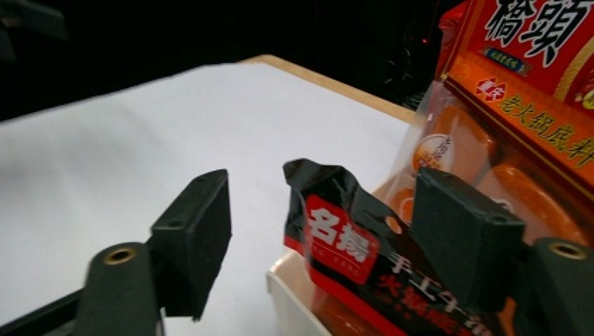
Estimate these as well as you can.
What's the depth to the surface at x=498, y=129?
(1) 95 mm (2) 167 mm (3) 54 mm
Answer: (2)
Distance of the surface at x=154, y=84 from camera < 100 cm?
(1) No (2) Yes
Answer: (2)
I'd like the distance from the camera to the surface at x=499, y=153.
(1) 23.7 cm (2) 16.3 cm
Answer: (2)
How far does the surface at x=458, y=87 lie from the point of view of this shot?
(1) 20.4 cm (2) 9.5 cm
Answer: (1)
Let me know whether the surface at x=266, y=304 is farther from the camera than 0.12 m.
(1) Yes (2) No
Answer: (1)
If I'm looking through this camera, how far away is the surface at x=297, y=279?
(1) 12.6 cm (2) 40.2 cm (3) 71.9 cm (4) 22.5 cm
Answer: (4)
